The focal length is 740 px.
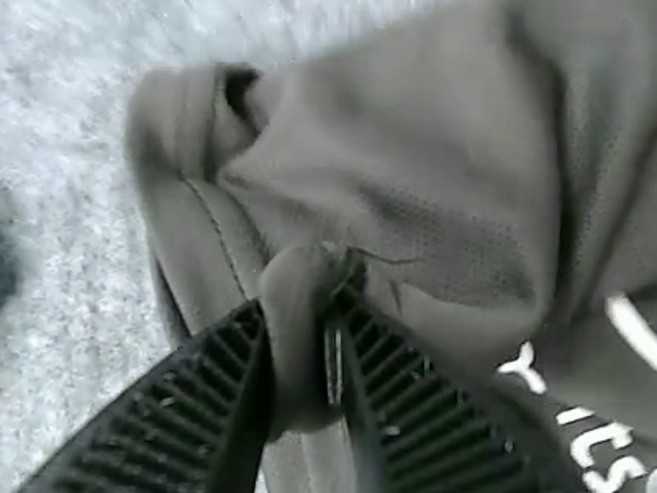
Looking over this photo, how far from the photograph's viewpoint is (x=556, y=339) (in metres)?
0.152

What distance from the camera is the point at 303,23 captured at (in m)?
0.173

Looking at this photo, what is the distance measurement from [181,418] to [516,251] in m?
0.075

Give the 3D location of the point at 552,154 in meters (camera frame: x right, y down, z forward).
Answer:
(0.043, -0.018, 0.142)

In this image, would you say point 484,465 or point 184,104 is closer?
point 484,465

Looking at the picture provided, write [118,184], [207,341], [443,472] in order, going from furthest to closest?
[118,184]
[207,341]
[443,472]

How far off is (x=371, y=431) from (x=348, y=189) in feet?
0.200

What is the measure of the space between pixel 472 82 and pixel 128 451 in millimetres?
93

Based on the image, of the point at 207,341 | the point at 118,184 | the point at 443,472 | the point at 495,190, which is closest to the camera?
the point at 443,472

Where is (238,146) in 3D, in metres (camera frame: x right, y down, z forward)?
(-0.019, -0.021, 0.157)

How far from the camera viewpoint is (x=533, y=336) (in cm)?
15.0

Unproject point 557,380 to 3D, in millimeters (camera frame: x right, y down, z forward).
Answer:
(46, 27, 152)

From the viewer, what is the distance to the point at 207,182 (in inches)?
6.17

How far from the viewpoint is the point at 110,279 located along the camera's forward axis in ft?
0.604

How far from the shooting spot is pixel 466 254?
14.5cm

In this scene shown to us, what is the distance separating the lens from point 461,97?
14.5cm

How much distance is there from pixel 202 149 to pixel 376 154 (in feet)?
0.122

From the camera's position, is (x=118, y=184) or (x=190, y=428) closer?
(x=190, y=428)

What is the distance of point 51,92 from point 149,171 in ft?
0.152

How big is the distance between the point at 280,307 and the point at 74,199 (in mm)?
83

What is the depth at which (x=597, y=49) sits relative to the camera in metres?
0.141

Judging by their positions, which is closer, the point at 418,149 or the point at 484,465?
the point at 484,465

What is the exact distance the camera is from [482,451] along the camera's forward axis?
92 mm
